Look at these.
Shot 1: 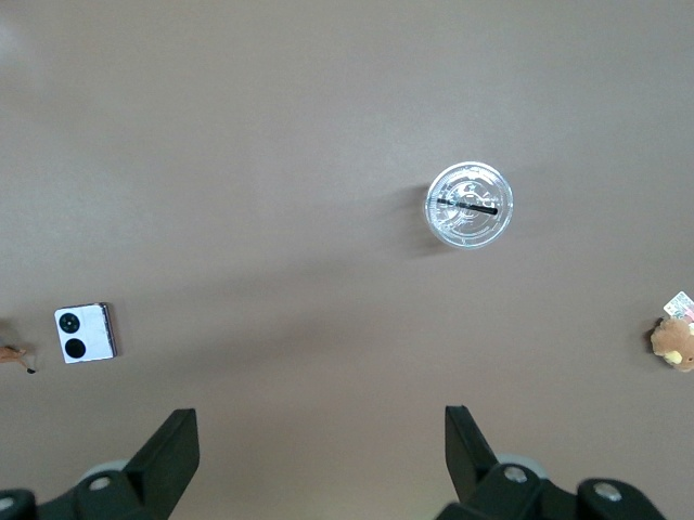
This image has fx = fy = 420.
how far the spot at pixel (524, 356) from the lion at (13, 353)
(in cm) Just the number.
79.2
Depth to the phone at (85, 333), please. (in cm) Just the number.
63.4
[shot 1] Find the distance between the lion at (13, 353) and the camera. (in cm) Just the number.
64.8
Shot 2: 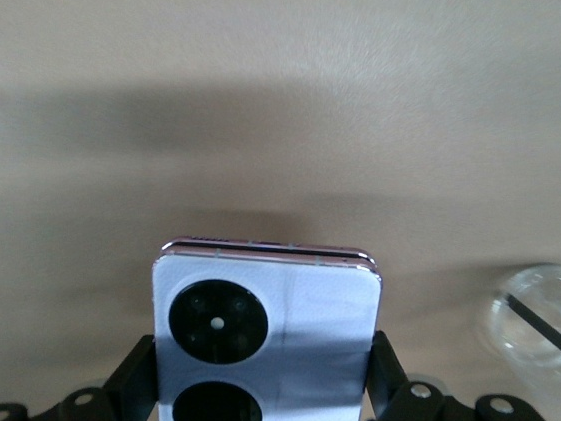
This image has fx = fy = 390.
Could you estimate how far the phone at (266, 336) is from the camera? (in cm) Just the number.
13.2
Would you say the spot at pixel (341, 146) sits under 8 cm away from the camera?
no
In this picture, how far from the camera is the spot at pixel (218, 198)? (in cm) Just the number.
20.1
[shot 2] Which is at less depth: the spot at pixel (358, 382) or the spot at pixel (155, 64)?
spot at pixel (358, 382)
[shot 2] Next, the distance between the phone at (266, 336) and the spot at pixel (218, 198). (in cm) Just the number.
8.9
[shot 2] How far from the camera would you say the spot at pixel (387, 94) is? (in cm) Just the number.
18.5
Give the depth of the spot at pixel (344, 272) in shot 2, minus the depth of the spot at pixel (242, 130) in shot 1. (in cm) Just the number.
-47.8
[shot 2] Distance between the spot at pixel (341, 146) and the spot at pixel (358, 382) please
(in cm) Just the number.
10.9
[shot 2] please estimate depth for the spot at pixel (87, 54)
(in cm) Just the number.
18.1
